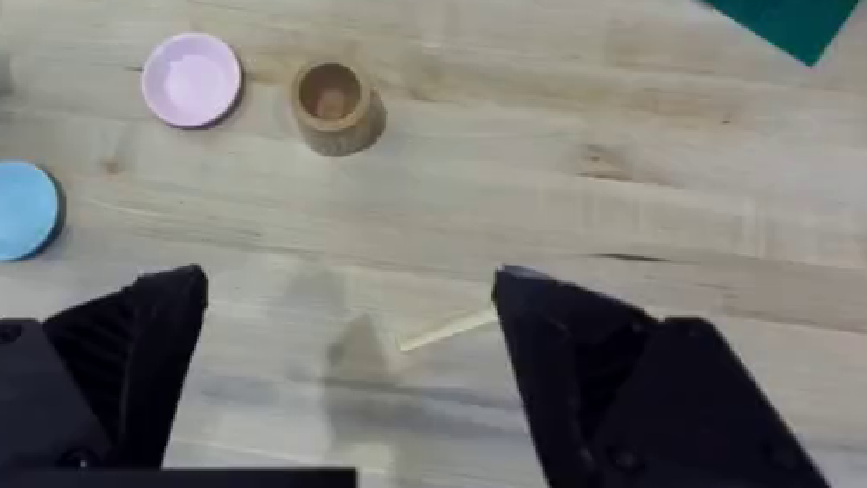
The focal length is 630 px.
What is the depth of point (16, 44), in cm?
52.7
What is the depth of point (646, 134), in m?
0.48
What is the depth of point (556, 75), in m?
0.49
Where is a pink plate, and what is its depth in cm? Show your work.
Position in the image: (192, 77)
Opposite edges: (141, 81), (243, 81)
Span in pixels = 243 − 141 = 102 px
Real span ≈ 8.2 cm
Depth = focal length × real span ÷ span in pixels = 630 × 8.2 ÷ 102 = 50.6 cm
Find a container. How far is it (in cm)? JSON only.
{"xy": [334, 104], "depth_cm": 47.7}
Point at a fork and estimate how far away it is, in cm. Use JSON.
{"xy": [445, 333], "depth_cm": 46.2}
